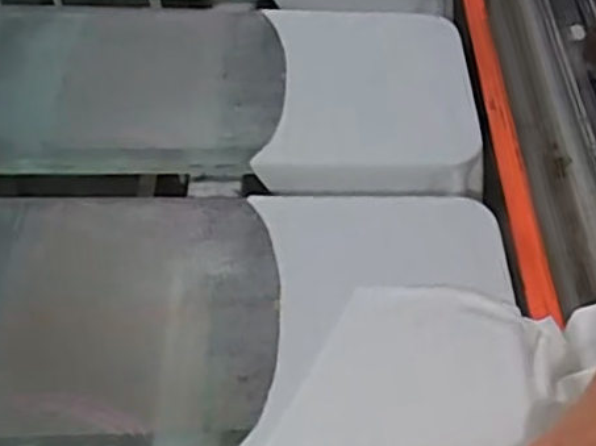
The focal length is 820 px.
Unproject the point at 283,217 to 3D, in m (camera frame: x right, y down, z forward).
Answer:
(-0.009, -0.004, 0.588)

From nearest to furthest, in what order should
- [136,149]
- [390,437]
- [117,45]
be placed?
[390,437] < [136,149] < [117,45]

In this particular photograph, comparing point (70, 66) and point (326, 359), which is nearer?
point (326, 359)

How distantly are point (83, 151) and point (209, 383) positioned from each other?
22.5 centimetres

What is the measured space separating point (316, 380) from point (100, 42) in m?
0.373

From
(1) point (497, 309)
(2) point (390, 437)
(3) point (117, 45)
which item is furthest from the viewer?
(3) point (117, 45)

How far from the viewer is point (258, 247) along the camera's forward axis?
1.860ft

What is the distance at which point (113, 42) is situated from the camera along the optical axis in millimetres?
716

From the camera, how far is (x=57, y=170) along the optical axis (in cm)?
62.6

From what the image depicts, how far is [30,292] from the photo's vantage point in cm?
53.5

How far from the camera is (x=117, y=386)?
1.634 feet

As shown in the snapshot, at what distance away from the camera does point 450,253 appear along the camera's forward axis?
1.824ft

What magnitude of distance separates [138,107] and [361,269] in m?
0.228

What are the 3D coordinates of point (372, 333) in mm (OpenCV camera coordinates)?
(49, 70, 519)

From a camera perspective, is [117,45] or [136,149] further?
[117,45]

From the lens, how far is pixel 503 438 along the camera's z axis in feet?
1.533

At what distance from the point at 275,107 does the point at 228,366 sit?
23.0 centimetres

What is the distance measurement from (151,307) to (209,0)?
0.361 m

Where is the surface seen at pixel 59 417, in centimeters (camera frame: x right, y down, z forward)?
(-13.4, 11.1, 48.7)

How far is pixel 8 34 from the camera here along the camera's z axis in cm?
72.1

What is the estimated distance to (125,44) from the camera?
716mm

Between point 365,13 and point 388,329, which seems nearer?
point 388,329

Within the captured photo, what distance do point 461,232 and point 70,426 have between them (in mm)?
281
